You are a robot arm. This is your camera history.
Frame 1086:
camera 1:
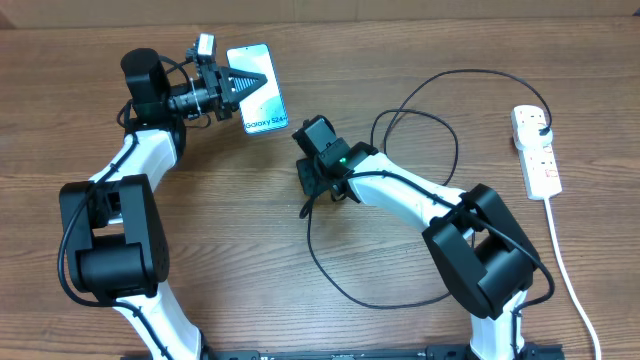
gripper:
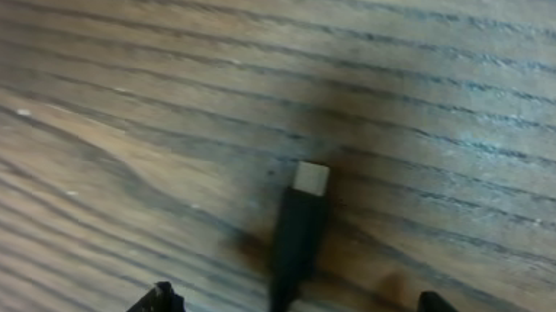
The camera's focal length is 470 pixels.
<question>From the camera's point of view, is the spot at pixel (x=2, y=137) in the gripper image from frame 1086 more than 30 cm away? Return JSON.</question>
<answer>{"answer": false}</answer>
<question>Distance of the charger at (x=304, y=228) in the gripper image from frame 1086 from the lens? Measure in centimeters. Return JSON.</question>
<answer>{"answer_cm": 11.9}</answer>
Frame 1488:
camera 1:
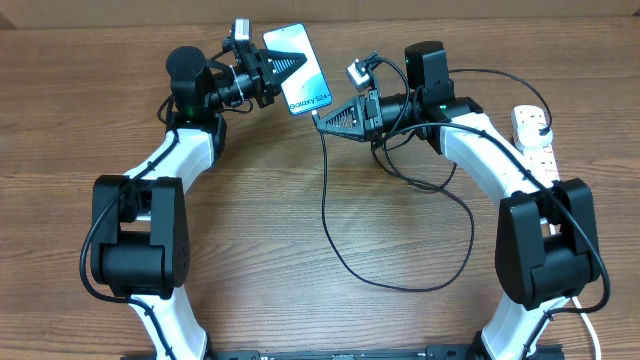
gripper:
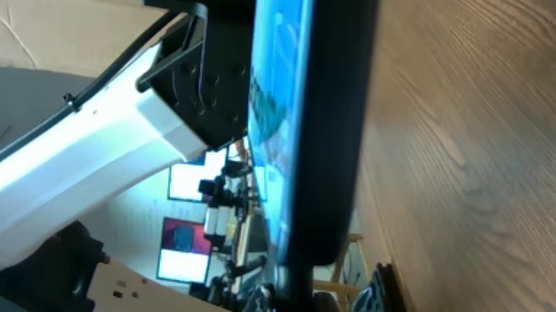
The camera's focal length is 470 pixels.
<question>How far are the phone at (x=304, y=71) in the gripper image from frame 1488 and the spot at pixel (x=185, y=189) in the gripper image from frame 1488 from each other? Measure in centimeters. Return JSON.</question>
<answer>{"answer_cm": 327.3}</answer>
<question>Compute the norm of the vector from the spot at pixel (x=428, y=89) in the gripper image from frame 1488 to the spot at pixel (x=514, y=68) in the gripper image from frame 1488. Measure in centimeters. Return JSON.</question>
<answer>{"answer_cm": 17.1}</answer>
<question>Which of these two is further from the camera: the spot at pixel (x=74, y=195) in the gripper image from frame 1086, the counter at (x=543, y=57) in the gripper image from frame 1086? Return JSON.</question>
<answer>{"answer": "spot at pixel (x=74, y=195) in the gripper image from frame 1086"}</answer>
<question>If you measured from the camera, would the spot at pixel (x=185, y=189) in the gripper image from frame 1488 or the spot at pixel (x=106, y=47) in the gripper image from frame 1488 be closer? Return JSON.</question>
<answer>{"answer": "spot at pixel (x=106, y=47) in the gripper image from frame 1488"}</answer>
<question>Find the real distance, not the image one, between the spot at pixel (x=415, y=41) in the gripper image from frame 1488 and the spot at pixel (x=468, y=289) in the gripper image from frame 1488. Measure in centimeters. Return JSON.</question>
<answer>{"answer_cm": 34.6}</answer>
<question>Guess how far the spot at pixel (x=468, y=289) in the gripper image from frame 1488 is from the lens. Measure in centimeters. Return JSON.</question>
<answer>{"answer_cm": 43.1}</answer>
